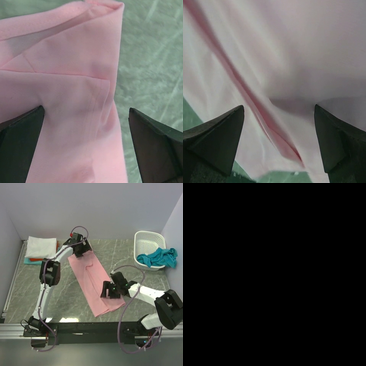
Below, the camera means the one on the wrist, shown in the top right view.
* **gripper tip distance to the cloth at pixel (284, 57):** 5.1 centimetres
